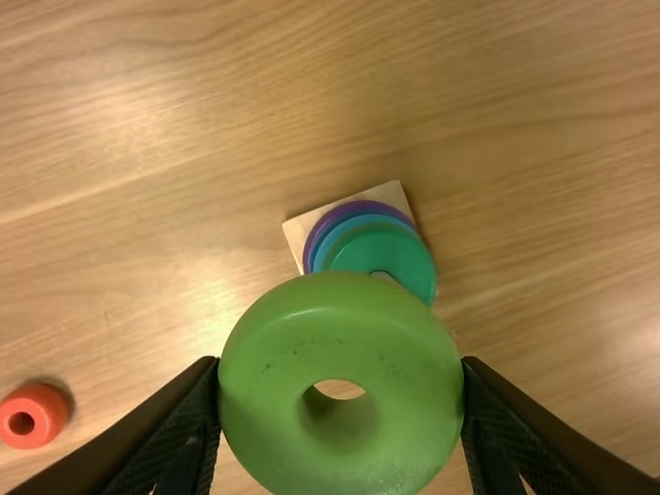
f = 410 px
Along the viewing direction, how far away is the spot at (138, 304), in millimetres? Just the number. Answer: 289
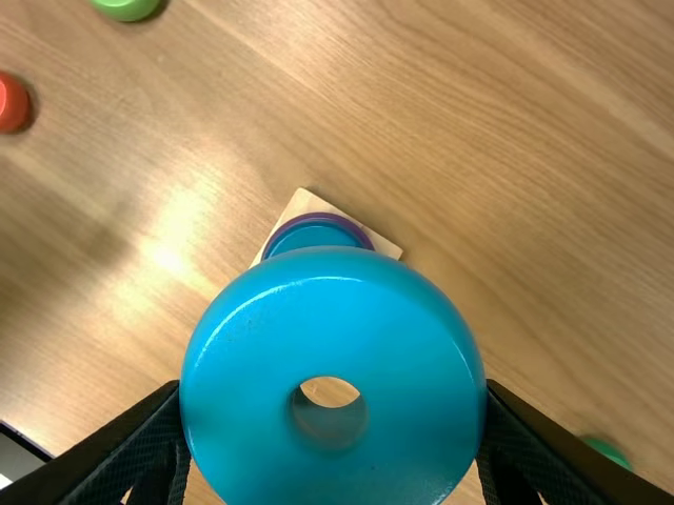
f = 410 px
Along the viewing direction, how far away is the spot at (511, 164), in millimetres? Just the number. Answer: 290
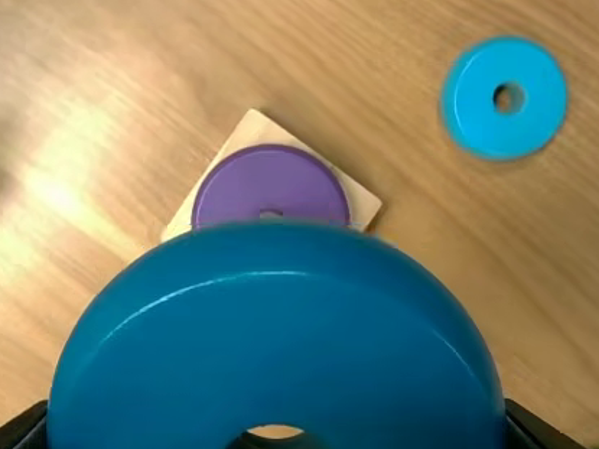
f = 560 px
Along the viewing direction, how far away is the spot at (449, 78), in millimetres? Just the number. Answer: 292
